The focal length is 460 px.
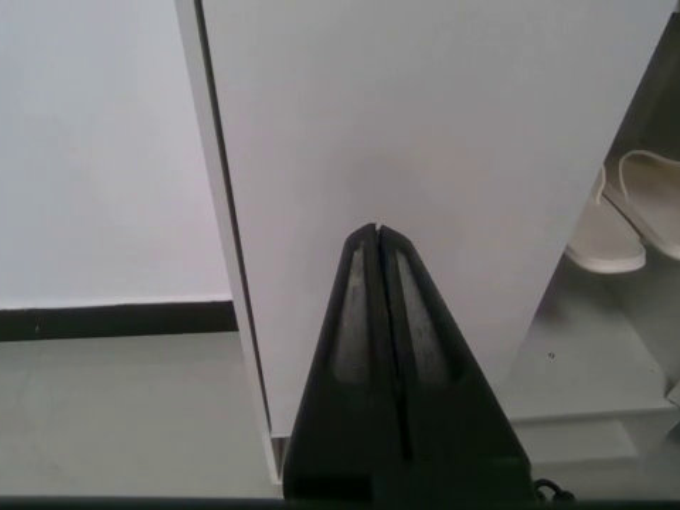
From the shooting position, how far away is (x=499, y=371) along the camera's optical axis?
41.6cm

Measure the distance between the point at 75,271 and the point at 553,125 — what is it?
619 millimetres

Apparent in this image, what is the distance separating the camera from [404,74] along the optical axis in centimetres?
22.8

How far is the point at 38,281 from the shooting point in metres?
0.644

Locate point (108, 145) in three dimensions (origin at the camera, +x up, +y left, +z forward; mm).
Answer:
(122, 259, 518)

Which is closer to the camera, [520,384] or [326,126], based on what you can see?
[326,126]

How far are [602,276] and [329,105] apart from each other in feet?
1.823

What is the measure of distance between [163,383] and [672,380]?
0.642 m

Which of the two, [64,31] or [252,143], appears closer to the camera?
[252,143]

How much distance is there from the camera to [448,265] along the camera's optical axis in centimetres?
32.2

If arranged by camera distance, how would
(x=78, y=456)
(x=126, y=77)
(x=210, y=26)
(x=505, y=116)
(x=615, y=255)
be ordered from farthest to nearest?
(x=78, y=456)
(x=126, y=77)
(x=615, y=255)
(x=505, y=116)
(x=210, y=26)

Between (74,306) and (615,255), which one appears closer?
(615,255)

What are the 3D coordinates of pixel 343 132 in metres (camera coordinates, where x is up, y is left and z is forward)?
(0.064, -0.001, 0.245)

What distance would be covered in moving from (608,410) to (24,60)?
2.326ft

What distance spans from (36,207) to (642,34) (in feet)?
2.042

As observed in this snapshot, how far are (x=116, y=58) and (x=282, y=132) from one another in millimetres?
320

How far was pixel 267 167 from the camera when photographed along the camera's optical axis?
0.252m

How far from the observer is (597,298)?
61.4 centimetres

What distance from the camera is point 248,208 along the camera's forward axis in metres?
0.268

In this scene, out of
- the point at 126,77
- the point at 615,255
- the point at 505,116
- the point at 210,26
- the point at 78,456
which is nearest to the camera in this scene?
the point at 210,26

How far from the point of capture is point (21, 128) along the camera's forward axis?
0.501 metres

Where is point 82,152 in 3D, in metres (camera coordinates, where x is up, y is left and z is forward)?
(0.116, 0.290, 0.523)

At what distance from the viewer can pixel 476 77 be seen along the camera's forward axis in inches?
9.23
